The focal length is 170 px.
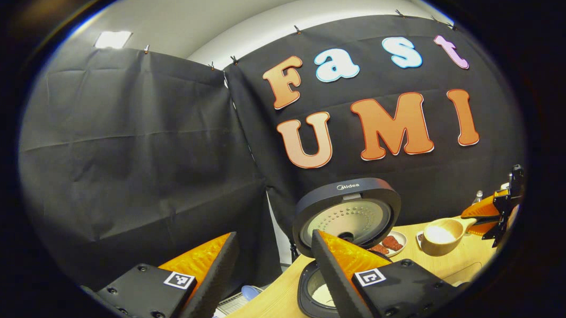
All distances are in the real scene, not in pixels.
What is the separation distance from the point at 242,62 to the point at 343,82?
74.6cm

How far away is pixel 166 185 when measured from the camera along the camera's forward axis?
0.58m

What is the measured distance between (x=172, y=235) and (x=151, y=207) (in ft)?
0.52

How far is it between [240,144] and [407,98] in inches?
40.54

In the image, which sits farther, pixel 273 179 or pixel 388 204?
pixel 273 179

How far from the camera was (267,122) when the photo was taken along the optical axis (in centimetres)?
103.1

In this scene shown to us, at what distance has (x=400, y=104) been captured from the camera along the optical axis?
625 millimetres

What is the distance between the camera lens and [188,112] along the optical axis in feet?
2.53

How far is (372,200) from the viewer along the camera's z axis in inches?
10.77

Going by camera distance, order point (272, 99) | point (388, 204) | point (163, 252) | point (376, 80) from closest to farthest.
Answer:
point (388, 204), point (163, 252), point (376, 80), point (272, 99)

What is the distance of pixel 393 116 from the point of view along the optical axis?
655 mm

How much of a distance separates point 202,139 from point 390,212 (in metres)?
0.88

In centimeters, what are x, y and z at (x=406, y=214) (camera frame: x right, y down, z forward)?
(65.4, 32.5, 66.8)

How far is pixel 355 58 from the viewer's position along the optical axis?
68.6 cm

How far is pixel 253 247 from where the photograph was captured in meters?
0.98

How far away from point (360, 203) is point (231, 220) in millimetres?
755

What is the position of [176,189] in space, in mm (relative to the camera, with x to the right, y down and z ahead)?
(-456, 151, 619)

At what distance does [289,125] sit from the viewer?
36.45 inches

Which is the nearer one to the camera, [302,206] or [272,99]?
[302,206]

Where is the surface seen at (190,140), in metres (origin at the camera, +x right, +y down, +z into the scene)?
(-0.458, -0.108, 0.752)

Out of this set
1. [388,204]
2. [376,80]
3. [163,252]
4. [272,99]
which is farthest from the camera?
[272,99]

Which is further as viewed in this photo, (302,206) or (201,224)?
(201,224)

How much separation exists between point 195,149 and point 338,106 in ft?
2.49
